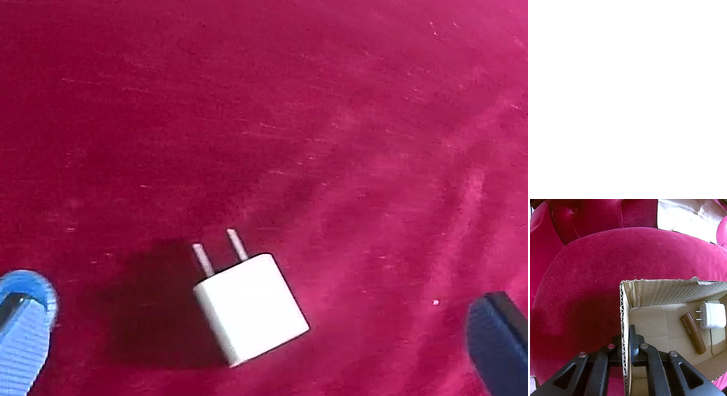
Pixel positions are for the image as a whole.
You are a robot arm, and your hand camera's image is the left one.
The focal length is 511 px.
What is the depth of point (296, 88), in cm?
22.8
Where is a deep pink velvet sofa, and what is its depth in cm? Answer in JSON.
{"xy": [353, 88], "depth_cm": 23.0}
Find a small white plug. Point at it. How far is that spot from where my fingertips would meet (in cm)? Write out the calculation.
Where the fingertips would meet: at (265, 288), depth ≈ 12.9 cm
Small white plug: at (249, 308), depth ≈ 16.0 cm
Ahead = object depth - fingertip depth = 16.0 - 12.9 = 3.1 cm
Right of the fingertips ≈ -0.5 cm
Down from the fingertips ≈ 1.6 cm
Straight-line distance = sqrt(ahead^2 + right^2 + down^2) = sqrt(3.1^2 + (-0.5)^2 + 1.6^2) = 3.5 cm
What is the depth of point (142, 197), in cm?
19.9
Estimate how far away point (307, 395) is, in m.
0.169
